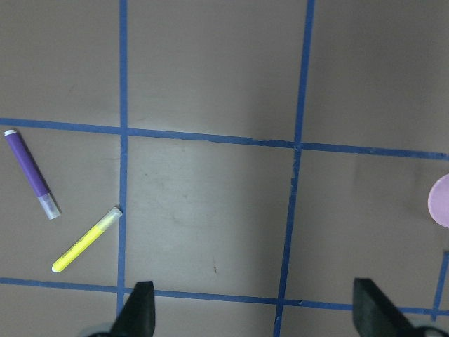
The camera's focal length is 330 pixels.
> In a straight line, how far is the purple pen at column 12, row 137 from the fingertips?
421 mm, roughly.
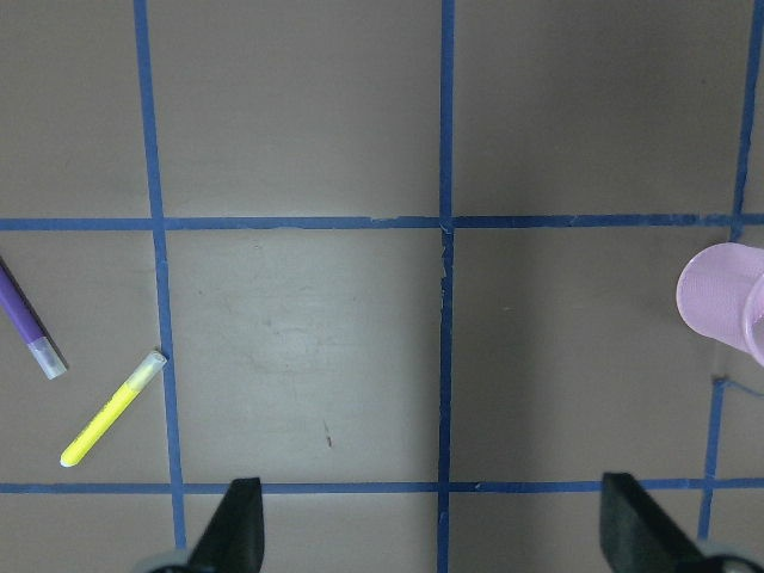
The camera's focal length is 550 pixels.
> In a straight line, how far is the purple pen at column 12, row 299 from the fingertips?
450 mm, roughly.
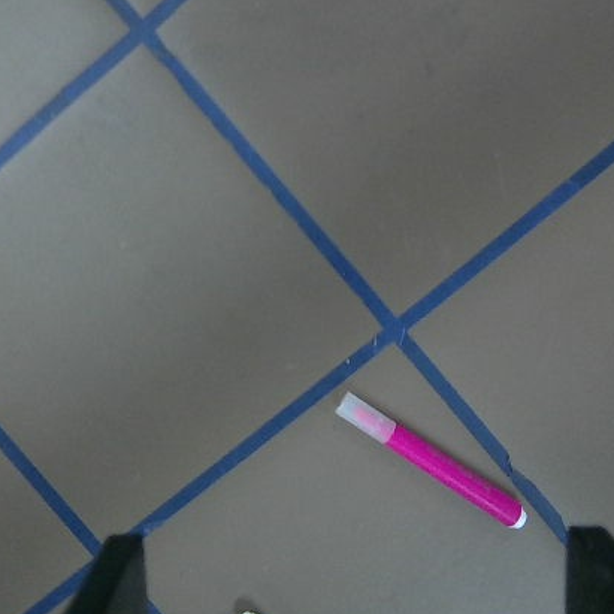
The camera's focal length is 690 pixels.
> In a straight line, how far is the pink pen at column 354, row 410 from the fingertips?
266 mm, roughly.
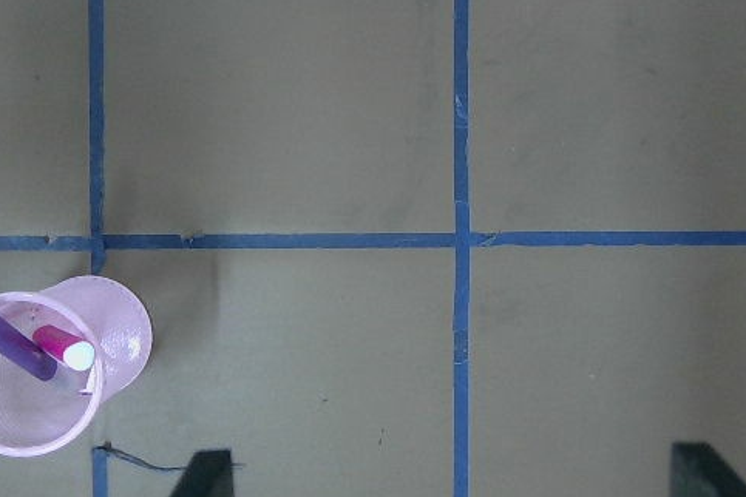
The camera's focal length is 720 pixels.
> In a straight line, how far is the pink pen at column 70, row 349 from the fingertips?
291 mm, roughly.
